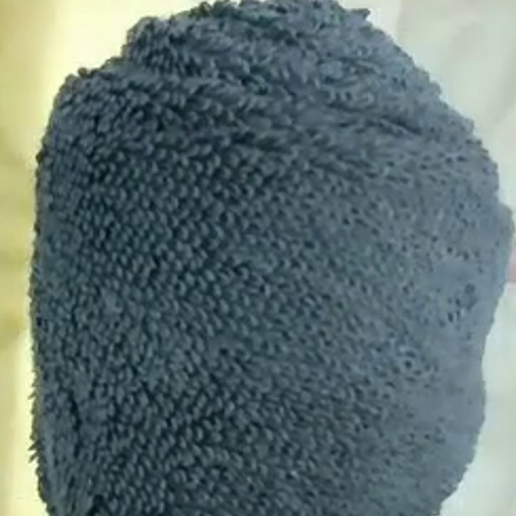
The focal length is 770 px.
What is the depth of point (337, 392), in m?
0.093
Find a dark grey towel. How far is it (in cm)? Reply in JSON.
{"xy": [254, 402], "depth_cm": 9.3}
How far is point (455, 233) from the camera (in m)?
0.097
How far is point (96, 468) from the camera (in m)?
0.099
